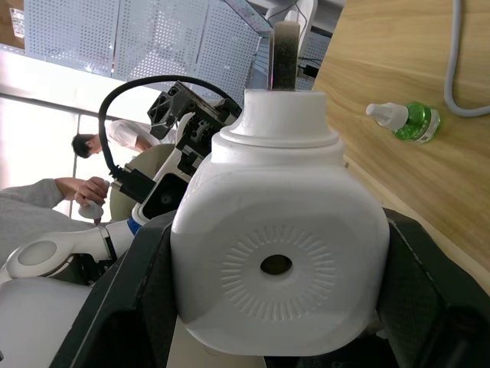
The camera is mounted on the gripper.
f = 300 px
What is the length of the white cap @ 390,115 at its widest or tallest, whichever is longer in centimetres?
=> close to 4.6cm
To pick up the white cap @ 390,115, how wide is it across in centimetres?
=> About 2.7cm, judging by the image.
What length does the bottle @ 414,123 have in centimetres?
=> Approximately 6.7cm.
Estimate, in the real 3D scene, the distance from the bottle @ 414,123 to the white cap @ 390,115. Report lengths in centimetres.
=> About 3.0cm apart.
